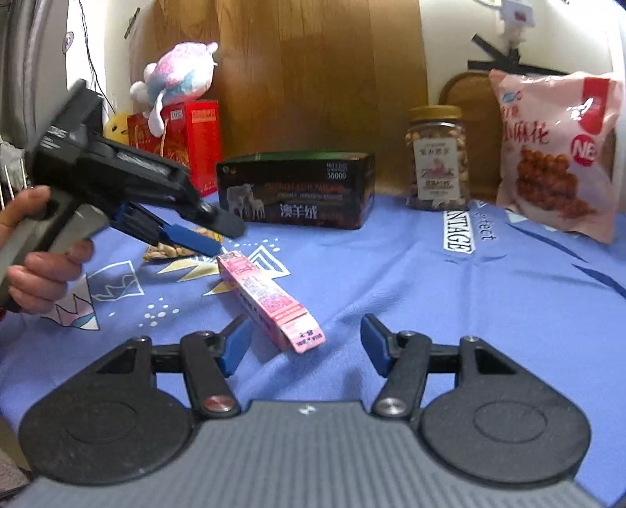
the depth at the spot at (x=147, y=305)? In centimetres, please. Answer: 22.0 centimetres.
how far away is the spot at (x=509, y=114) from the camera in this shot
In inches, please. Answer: 12.4 inches.
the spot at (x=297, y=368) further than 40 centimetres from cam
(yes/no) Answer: No.
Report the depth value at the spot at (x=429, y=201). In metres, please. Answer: 0.385 metres.
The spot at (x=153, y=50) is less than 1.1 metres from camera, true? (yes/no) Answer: Yes.
